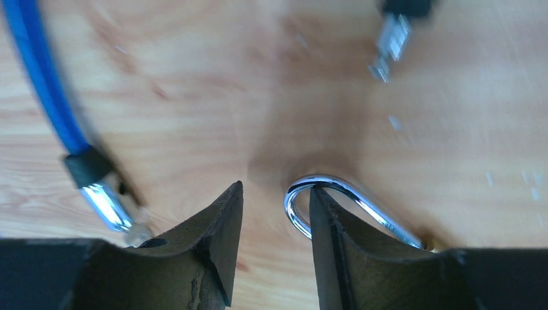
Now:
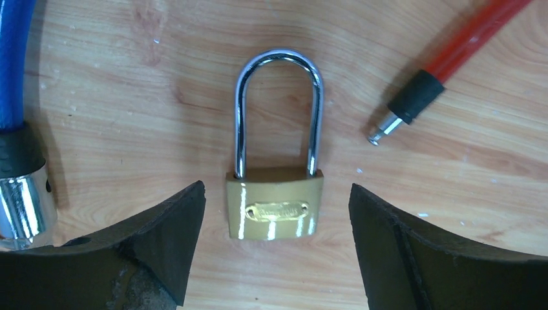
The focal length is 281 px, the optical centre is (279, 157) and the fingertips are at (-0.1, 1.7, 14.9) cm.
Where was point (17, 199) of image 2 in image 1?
[102, 202]
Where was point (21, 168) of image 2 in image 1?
[89, 179]
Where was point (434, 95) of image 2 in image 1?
out of view
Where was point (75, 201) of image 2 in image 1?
[151, 199]
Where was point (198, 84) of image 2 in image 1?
[168, 77]
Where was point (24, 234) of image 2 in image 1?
[121, 227]
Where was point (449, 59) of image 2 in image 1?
out of view
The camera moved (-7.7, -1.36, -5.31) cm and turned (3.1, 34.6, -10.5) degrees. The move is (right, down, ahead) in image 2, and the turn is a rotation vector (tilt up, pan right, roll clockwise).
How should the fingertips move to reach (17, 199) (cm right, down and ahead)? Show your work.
Same point in image 1: (102, 202)
Lens distortion: small
Without the rotation = (102, 202) rotated by (-3.1, -34.6, 10.5) degrees = (-405, 180)
Disparity in x = -405 - 17 = -422 px
Pixels from centre = -405 - 279 = -684 px
Depth = (focal length * move right - pixels from centre * move ahead) / disparity = (281 * (-7.7) - (-684) * (-5.31)) / (-422) = (-2163.7 - 3632.04) / (-422) = -5795.74 / (-422) = 13.7 cm
Right of the camera = (x - centre x) * depth / focal length = (17 - 279) * 13.7 / 281 = -12.8 cm
Down from the camera = (y - centre y) * depth / focal length = (199 - 157) * 13.7 / 281 = 2.0 cm
Offset = (right, down, depth) - fingertips = (-12.8, 2.0, 13.7) - (-0.1, 1.7, 14.9) = (-12.7, 0.3, -1.2) cm
Between the fingers? no
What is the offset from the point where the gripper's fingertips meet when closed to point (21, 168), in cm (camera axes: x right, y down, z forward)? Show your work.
Same point in image 1: (89, 179)
Lens distortion: small
Without the rotation = (89, 179) rotated by (-3.1, -34.6, 10.5) degrees = (-448, 123)
Disparity in x = -448 - 21 = -469 px
Pixels from centre = -448 - 279 = -727 px
Depth = (focal length * move right - pixels from centre * move ahead) / disparity = (281 * (-7.7) - (-727) * (-5.31)) / (-469) = (-2163.7 - 3860.37) / (-469) = -6024.07 / (-469) = 12.8 cm
Right of the camera ~ -12.0 cm
Down from the camera ~ 0.5 cm
Offset = (right, down, depth) - fingertips = (-12.0, 0.5, 12.8) - (-0.1, 1.7, 14.9) = (-11.9, -1.2, -2.1) cm
Between the fingers? no
